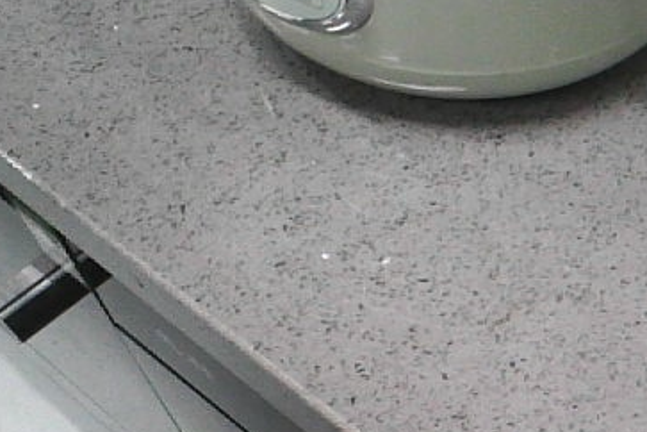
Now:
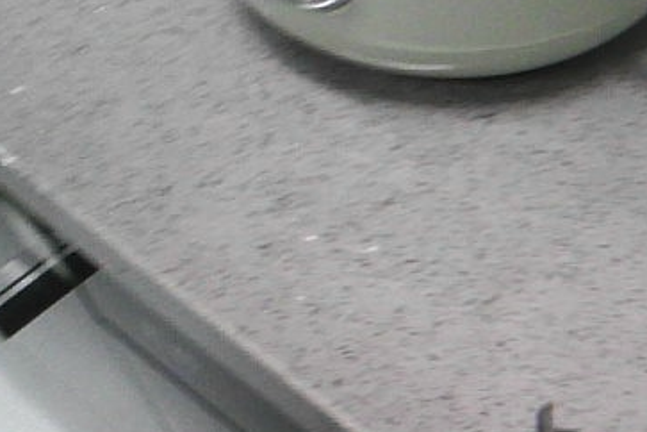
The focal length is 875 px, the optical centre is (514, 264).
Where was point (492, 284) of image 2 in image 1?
[503, 305]
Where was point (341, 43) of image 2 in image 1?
[356, 65]
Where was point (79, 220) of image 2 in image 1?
[98, 235]
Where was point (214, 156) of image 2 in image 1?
[229, 174]
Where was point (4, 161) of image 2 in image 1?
[24, 176]
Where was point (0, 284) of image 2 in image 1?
[17, 288]
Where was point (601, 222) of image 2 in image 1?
[611, 244]
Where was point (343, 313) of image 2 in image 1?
[356, 332]
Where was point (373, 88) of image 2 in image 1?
[386, 108]
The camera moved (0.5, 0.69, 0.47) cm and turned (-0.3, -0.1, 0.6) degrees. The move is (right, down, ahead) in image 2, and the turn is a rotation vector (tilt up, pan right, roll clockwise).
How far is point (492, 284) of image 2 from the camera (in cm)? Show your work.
Same point in image 1: (503, 305)
Lens distortion: small
Corrected for the turn = (503, 305) rotated by (0.3, 0.1, -0.6) degrees = (505, 301)
Disparity in y = 301 − 284 = 17 px
Pixels from centre = 301 − 264 = 37 px
Depth = (focal length × move down − pixels from centre × move ahead) / disparity = (875 × 0.69 − 37 × 0.47) / 17 = (603.75 − 17.39) / 17 = 586.36 / 17 = 34.5 cm
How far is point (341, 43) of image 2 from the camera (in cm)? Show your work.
Same point in image 1: (356, 65)
Lens distortion: small
Corrected for the turn = (356, 65) rotated by (0.3, 0.1, -0.6) degrees = (355, 62)
Disparity in y = 62 − 43 = 19 px
Pixels from centre = 62 − 264 = -202 px
Depth = (focal length × move down − pixels from centre × move ahead) / disparity = (875 × 0.69 − (-202) × 0.47) / 19 = (603.75 − (-94.94)) / 19 = 698.69 / 19 = 36.8 cm
